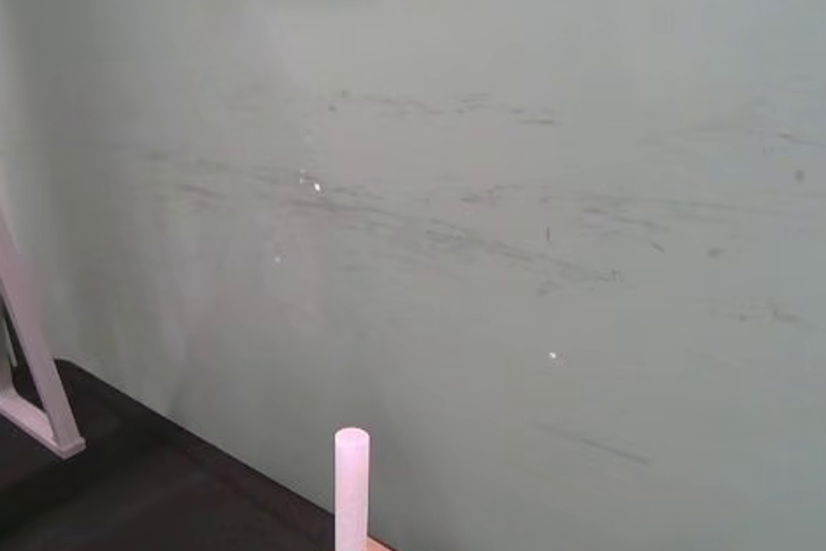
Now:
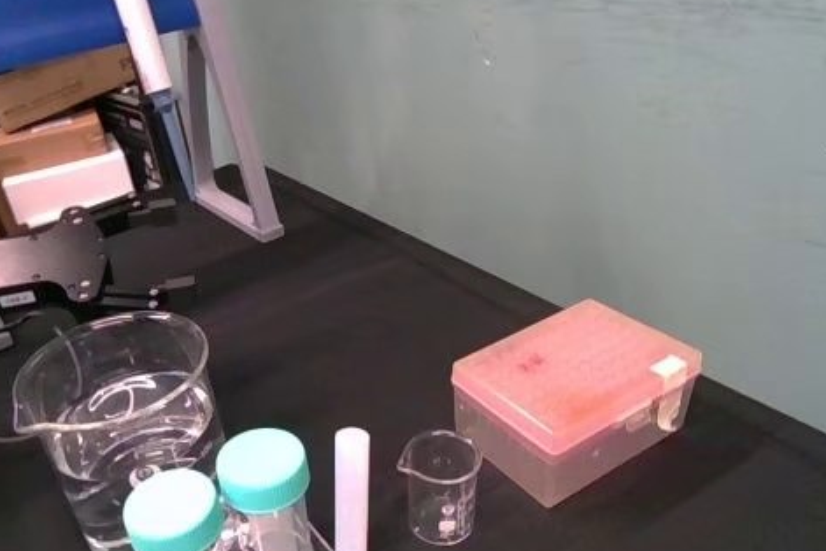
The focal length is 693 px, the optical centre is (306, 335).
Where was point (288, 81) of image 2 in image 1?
[96, 255]
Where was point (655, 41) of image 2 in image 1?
[412, 259]
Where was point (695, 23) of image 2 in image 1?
[440, 249]
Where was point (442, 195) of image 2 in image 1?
[249, 371]
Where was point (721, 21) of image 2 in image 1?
[460, 250]
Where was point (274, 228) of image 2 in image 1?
[75, 444]
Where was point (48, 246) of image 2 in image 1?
out of view
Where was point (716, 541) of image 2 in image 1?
out of view
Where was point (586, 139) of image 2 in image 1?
[367, 332]
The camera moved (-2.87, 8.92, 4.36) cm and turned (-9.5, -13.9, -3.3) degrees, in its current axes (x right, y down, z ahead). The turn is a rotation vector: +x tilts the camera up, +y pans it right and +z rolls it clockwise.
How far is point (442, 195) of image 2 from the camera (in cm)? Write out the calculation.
In image 1: (249, 371)
Lens distortion: small
Corrected for the turn = (249, 371) rotated by (9.5, 13.9, 3.3) degrees = (420, 257)
Disparity in y = 257 - 195 = 62 px
Pixels from centre = 257 - 335 = -78 px
Depth = (focal length × move down - pixels from centre × move ahead) / disparity = (693 × 8.92 - (-78) × 4.36) / 62 = (6181.56 - (-340.08)) / 62 = 6521.64 / 62 = 105.2 cm
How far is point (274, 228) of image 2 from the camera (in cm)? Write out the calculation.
In image 1: (75, 444)
Lens distortion: small
Corrected for the turn = (75, 444) rotated by (9.5, 13.9, 3.3) degrees = (250, 317)
Disparity in y = 317 - 228 = 89 px
Pixels from centre = 317 - 335 = -18 px
Depth = (focal length × move down - pixels from centre × move ahead) / disparity = (693 × 8.92 - (-18) × 4.36) / 89 = (6181.56 - (-78.48)) / 89 = 6260.04 / 89 = 70.3 cm
